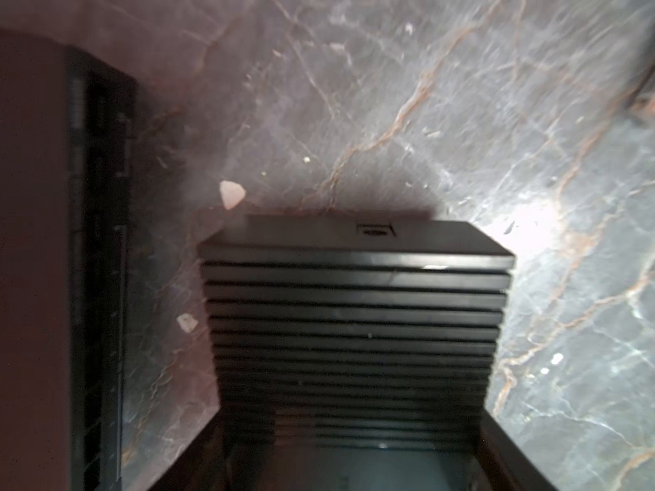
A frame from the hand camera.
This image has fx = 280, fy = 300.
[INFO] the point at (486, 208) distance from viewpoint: 8.9 centimetres
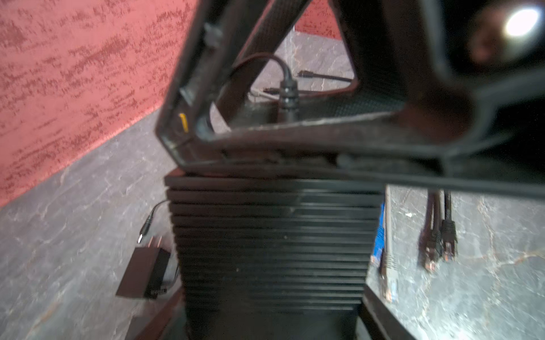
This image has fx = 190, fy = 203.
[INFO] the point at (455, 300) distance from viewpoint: 18.8 centimetres
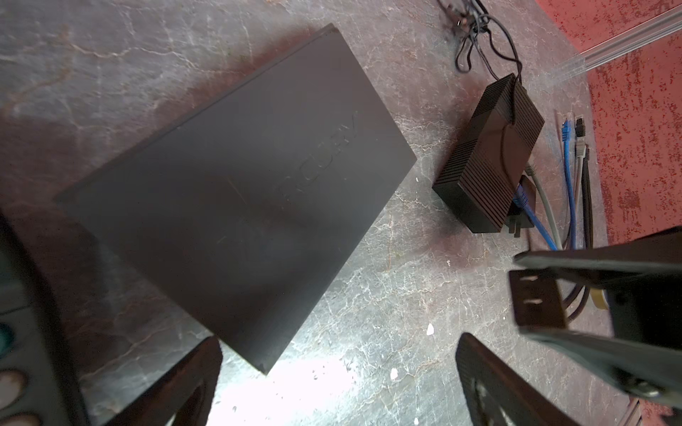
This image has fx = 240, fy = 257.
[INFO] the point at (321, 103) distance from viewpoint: 14.0 centimetres
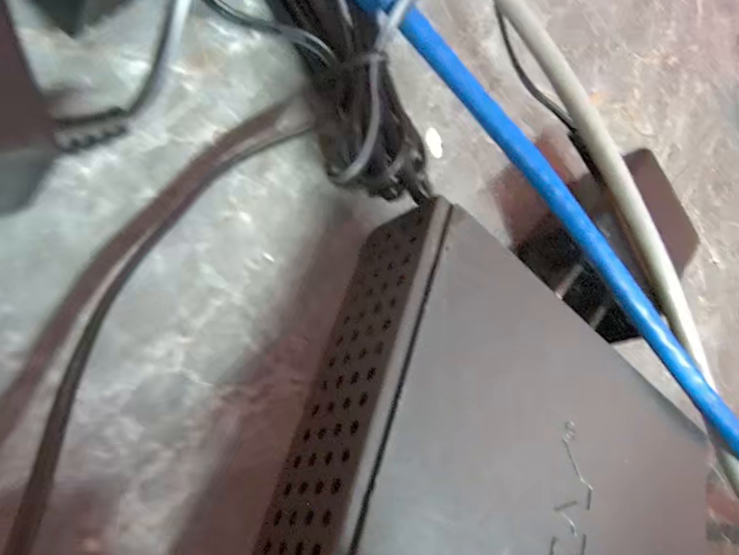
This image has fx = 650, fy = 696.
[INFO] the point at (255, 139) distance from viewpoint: 14.1 centimetres
